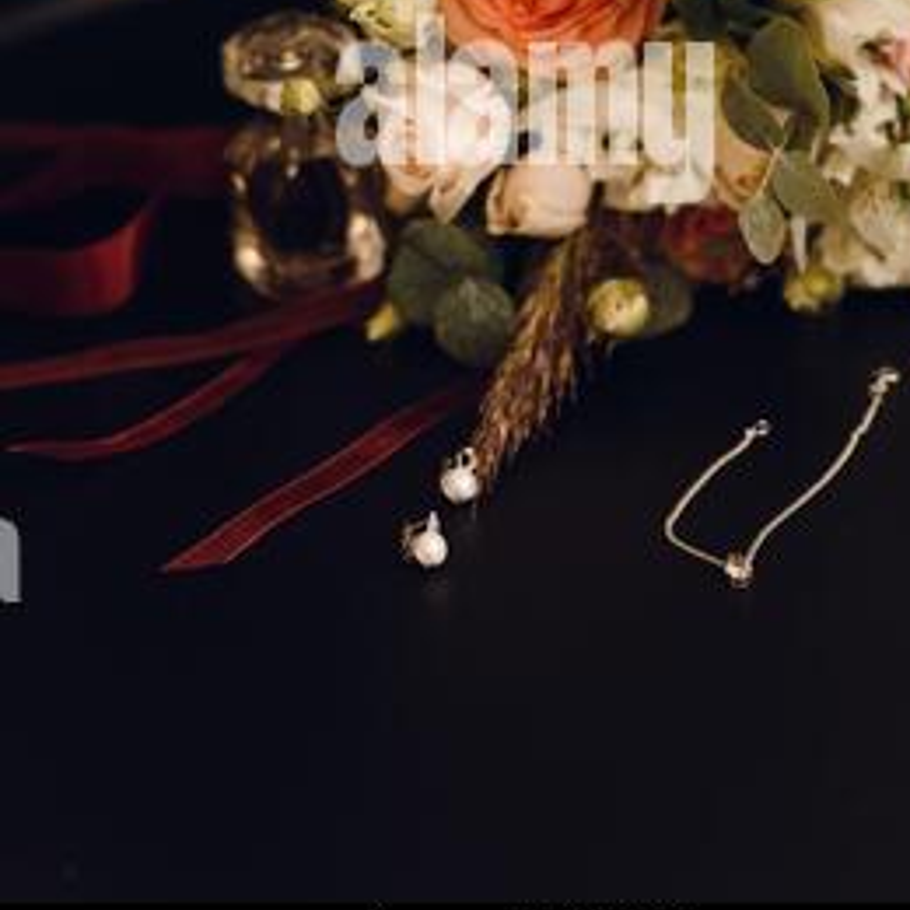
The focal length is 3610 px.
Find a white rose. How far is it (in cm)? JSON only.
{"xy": [439, 131], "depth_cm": 102.2}
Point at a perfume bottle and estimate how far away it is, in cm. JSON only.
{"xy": [295, 162], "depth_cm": 110.4}
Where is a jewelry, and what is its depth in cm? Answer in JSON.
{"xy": [757, 432], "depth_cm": 103.4}
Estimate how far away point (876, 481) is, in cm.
101.7
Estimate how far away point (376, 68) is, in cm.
104.5
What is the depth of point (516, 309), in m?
1.079
